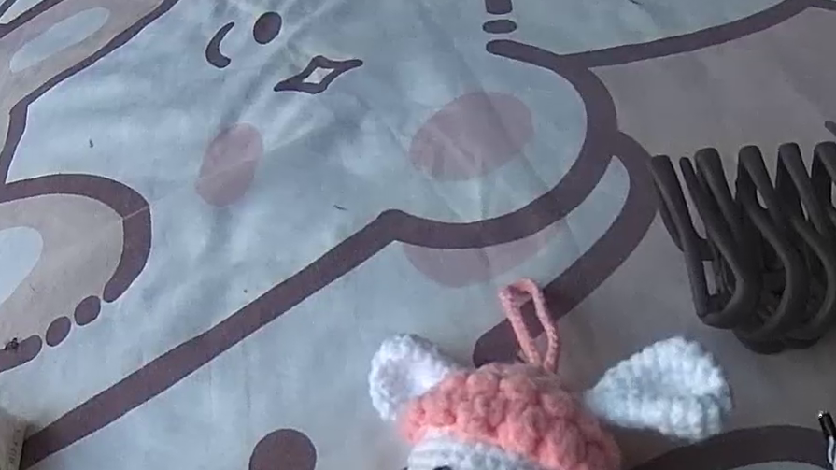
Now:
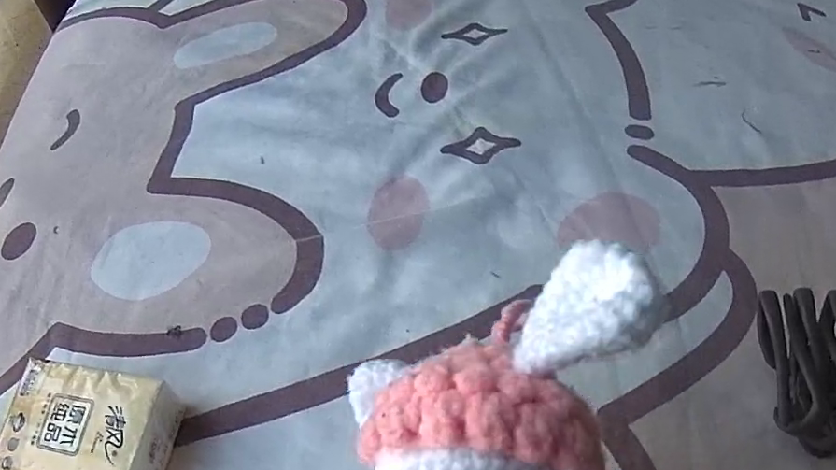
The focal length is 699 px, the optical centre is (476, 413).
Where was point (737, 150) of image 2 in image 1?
[616, 28]
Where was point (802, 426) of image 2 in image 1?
[729, 314]
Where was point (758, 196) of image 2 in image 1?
[647, 70]
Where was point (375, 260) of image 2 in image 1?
[207, 219]
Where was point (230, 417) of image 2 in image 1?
[70, 427]
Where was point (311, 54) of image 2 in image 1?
[142, 26]
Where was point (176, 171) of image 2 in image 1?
[10, 176]
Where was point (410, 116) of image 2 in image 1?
[242, 61]
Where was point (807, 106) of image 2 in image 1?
out of view
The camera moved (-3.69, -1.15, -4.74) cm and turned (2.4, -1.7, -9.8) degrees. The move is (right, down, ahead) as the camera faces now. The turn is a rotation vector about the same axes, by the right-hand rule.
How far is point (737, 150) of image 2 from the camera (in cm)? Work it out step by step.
Same point in image 1: (616, 28)
Lens distortion: too large to triangulate
Estimated depth ≈ 32.8 cm
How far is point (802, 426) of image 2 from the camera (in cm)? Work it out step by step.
Same point in image 1: (729, 314)
Lens distortion: too large to triangulate
Estimated depth ≈ 21.9 cm
